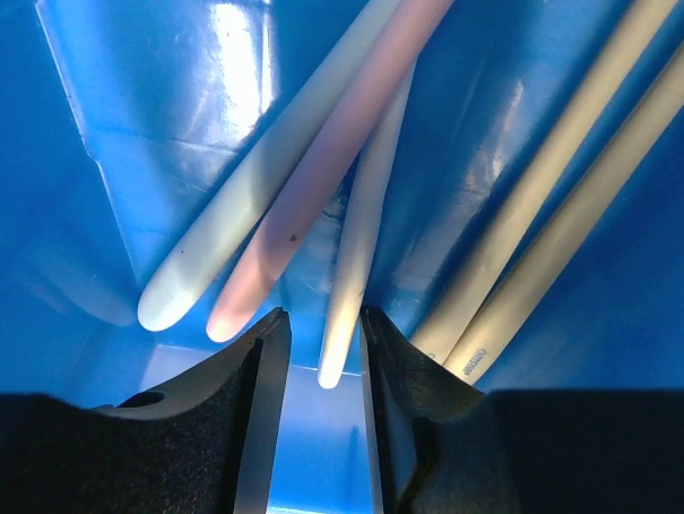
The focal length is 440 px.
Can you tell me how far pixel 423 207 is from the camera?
0.363 feet

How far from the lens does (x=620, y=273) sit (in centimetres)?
9.7

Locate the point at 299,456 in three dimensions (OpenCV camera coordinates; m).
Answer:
(-0.016, 0.073, 0.161)

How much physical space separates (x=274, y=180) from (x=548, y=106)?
0.060 m

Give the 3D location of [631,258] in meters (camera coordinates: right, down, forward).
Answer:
(0.062, 0.000, 0.094)

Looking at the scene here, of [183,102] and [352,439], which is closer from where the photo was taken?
[183,102]

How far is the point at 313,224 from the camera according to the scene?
0.109 m

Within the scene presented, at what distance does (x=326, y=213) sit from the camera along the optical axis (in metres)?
0.114

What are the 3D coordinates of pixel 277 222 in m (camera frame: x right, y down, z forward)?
(-0.015, -0.008, 0.106)

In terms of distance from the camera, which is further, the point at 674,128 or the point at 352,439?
the point at 352,439

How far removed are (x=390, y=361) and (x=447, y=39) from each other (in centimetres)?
6.4

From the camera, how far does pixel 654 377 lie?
0.083 meters

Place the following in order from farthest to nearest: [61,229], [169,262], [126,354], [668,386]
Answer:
[126,354] > [169,262] > [61,229] > [668,386]

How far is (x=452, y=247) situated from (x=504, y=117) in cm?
3.9

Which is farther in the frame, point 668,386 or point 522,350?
point 522,350

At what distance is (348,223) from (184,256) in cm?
4.8

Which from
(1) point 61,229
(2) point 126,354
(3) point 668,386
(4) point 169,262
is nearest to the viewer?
(3) point 668,386

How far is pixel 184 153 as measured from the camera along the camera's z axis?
10.6 cm

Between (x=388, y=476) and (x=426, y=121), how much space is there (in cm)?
6.9

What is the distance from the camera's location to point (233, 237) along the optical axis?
11.4 centimetres

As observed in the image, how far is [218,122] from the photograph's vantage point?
0.099 metres

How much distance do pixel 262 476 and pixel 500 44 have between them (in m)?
0.102

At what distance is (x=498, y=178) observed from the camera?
101 mm
